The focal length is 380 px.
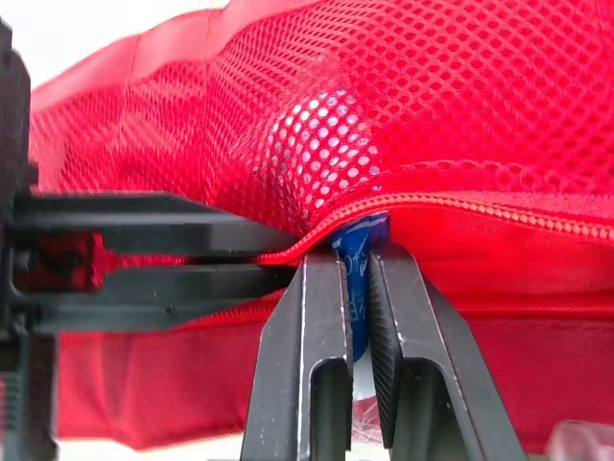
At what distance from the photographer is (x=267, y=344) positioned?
0.208 ft

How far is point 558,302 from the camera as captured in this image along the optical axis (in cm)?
9.9

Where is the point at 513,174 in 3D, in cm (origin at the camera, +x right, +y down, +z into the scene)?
(5.0, -1.4, 8.9)

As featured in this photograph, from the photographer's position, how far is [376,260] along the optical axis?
7.7cm

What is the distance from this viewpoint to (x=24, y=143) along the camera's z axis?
9.8 cm

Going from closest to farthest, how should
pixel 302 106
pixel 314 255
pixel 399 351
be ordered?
pixel 399 351 < pixel 314 255 < pixel 302 106

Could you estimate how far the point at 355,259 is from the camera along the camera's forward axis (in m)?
0.083

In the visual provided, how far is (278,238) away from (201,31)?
0.117 meters

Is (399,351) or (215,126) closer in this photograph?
(399,351)

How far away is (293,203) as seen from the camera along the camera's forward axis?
101 mm

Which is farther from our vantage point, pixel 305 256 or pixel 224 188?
pixel 224 188

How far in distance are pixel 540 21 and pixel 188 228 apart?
10.5 centimetres

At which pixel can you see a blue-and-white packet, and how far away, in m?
(362,231), 0.086 m

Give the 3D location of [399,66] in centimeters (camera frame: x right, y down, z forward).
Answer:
(2.5, -4.5, 10.1)

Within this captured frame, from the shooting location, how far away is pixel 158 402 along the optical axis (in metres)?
0.131

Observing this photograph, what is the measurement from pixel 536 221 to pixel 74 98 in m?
0.185

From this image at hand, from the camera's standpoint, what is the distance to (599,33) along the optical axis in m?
0.094

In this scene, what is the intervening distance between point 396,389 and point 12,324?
0.088m
